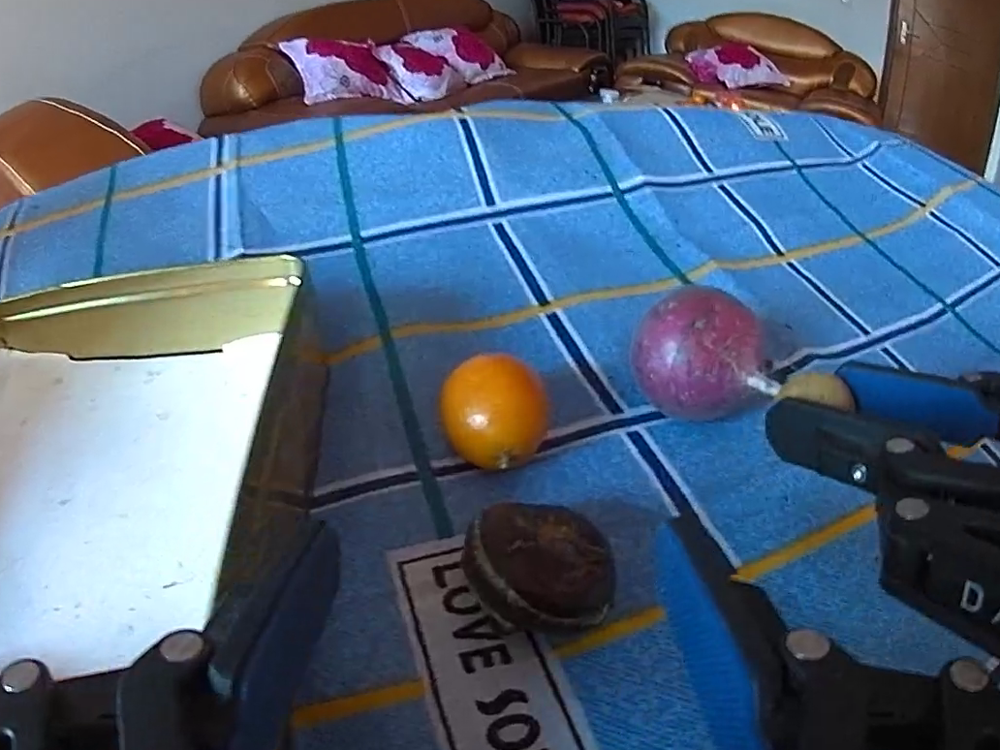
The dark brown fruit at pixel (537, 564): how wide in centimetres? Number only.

3.8

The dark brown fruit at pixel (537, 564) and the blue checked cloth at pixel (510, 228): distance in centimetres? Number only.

21.7

